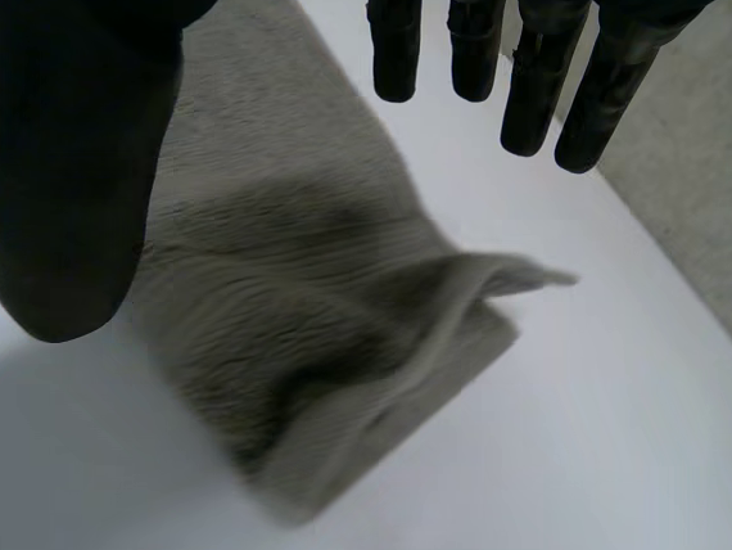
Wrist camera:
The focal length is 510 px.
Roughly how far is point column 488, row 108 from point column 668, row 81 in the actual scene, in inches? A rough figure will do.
Straight line: 8in.

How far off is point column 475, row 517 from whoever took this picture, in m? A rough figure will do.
About 0.25m from the camera.

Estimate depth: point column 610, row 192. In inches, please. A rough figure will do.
The camera is 23in from point column 610, row 192.

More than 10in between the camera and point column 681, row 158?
Yes.

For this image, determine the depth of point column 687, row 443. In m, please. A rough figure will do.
Somewhere near 0.39m.

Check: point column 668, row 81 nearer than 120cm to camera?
Yes.

